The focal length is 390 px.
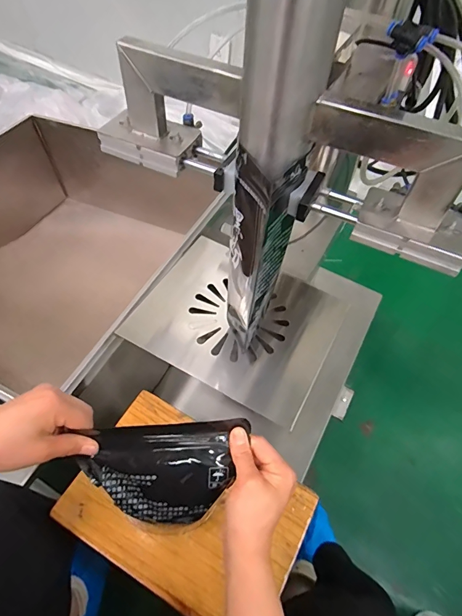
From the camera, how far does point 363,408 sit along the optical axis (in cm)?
104.4

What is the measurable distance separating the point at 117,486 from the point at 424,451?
2.868ft

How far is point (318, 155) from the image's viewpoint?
0.730 meters

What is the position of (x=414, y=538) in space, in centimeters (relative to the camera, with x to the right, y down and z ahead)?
(39.8, 50.0, 84.7)

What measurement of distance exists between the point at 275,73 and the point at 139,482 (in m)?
0.401

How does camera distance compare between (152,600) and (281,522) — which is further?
(152,600)

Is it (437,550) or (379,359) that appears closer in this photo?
(437,550)

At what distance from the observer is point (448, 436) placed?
1013 millimetres

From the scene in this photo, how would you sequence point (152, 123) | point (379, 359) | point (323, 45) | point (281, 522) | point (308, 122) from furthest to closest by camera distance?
point (379, 359) > point (281, 522) > point (152, 123) > point (308, 122) > point (323, 45)

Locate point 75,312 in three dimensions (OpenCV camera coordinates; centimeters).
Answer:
(-43.3, 1.1, 108.4)

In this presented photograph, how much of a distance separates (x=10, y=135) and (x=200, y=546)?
122.3 cm

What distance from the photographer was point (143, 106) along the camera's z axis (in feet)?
1.426

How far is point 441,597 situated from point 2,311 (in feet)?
4.128

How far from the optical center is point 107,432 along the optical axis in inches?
15.14

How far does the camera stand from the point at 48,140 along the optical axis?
1.207 metres

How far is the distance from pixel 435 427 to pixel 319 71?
98.8cm

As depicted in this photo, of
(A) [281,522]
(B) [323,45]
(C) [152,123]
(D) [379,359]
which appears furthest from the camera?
(D) [379,359]

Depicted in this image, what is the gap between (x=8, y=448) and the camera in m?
0.324

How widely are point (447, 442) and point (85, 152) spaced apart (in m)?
1.320

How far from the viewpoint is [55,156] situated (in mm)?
1247

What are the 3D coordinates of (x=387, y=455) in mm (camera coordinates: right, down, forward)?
(394, 371, 980)

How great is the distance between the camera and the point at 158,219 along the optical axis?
4.518 ft
